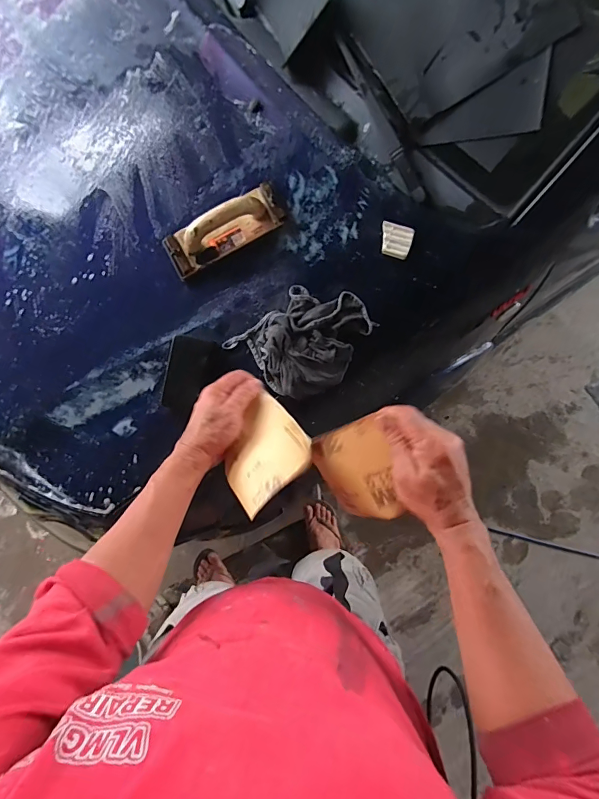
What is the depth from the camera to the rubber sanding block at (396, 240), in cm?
71.9
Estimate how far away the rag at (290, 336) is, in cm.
73.0
